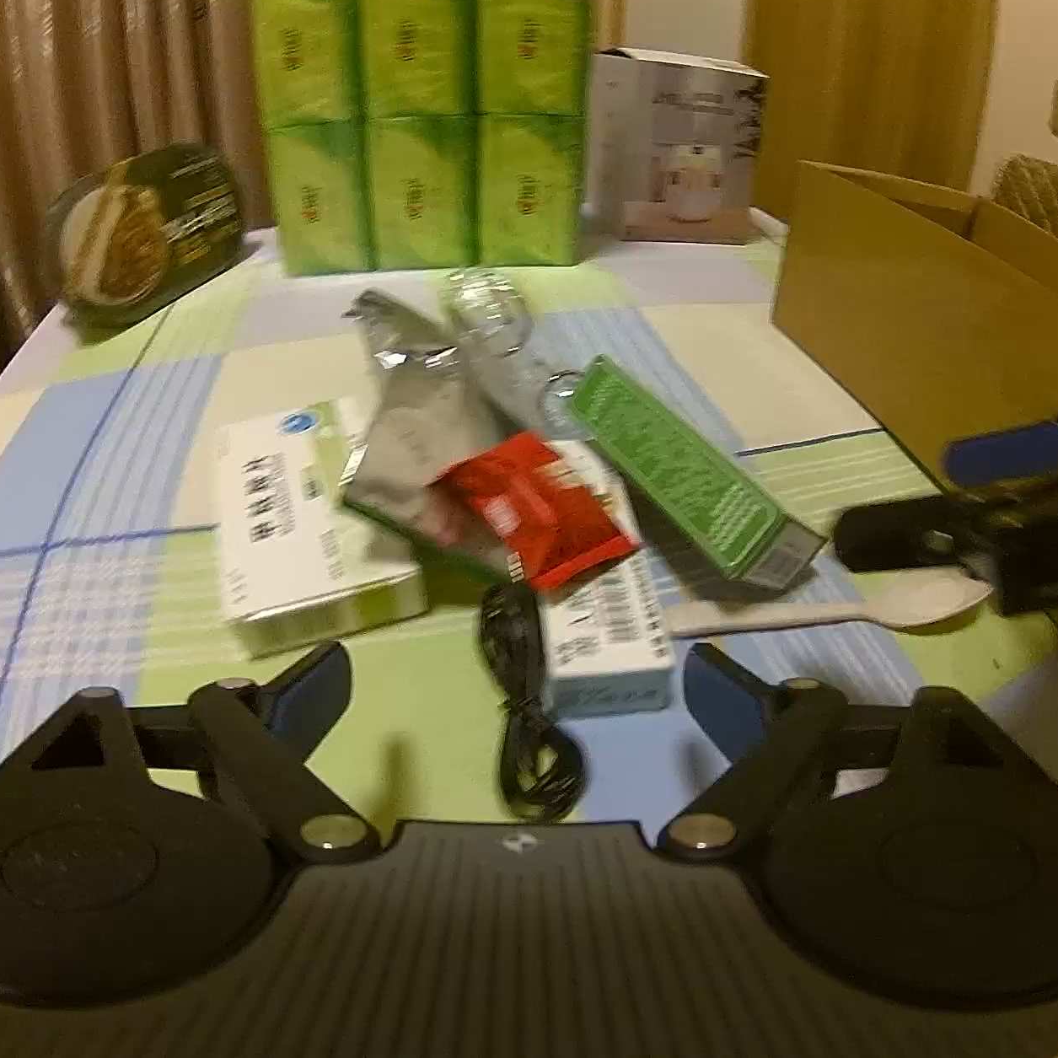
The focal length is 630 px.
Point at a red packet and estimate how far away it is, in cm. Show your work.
Position in the image: (519, 485)
Opposite edges: (481, 453), (590, 567)
Size in the image = sqrt((590 - 481)**2 + (567 - 453)**2) = 158 px
Actual size ~ 5.5 cm
Depth = focal length * actual size / size in the image = 630 * 5.5 / 158 = 21.9 cm
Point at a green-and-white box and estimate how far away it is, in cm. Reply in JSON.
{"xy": [529, 153], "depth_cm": 42.8}
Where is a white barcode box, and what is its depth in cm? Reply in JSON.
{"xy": [608, 645], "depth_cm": 19.1}
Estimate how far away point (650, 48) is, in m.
0.74
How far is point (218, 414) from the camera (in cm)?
32.6
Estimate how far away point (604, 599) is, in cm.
20.5
